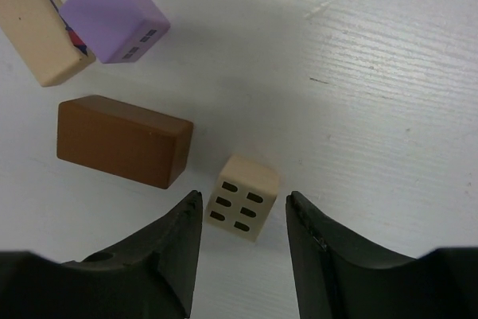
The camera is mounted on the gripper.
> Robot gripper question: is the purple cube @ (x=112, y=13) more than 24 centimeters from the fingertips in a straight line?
no
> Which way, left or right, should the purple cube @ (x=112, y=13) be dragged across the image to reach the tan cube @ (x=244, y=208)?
right
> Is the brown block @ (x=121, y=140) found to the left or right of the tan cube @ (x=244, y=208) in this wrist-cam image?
left
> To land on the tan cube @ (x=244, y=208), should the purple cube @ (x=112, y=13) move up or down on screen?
down
